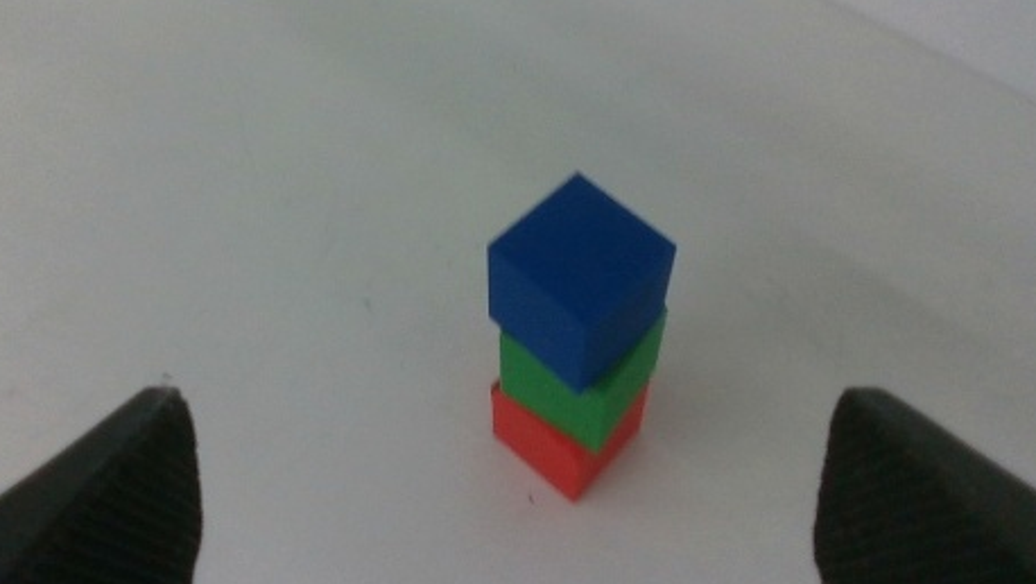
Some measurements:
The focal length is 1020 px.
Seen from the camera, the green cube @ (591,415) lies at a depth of 404mm.
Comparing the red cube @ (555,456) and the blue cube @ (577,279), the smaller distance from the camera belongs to the blue cube.
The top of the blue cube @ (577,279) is 146mm above the table.
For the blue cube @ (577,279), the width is 66mm.
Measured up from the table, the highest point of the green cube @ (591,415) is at 98mm.
